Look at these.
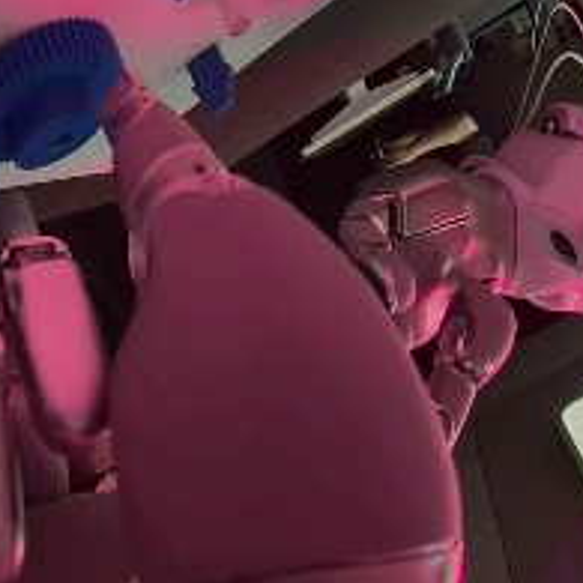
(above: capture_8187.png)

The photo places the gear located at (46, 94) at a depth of 10.2 cm.
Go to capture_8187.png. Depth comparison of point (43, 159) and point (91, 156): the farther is point (91, 156).
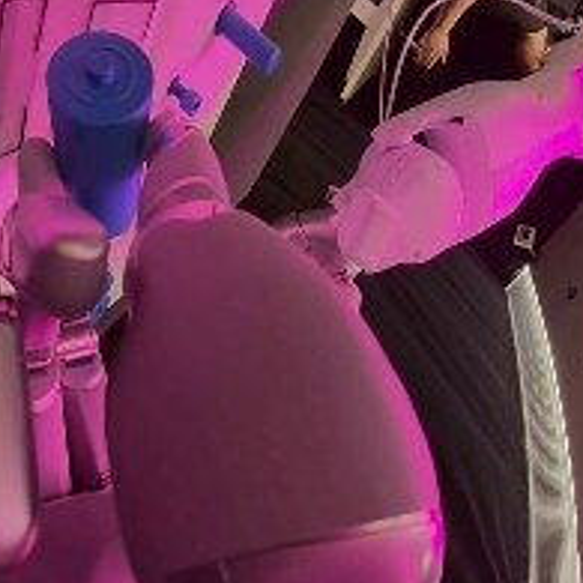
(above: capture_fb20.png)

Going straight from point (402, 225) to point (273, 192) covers 122.5 cm.
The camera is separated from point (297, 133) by 193.6 cm.
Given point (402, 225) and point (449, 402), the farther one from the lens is point (449, 402).
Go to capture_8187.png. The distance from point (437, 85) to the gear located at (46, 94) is 154.9 cm.
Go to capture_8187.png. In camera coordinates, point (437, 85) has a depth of 141.3 cm.
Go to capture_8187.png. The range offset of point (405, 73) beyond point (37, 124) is 138.5 cm.
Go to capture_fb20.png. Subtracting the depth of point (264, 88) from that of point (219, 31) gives -22.3 cm.
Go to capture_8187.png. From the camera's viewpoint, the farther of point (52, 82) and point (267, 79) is point (267, 79).
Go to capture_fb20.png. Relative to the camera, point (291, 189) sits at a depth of 163.4 cm.
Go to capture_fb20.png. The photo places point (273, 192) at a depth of 154.3 cm.
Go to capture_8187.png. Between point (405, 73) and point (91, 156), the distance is 151.1 cm.
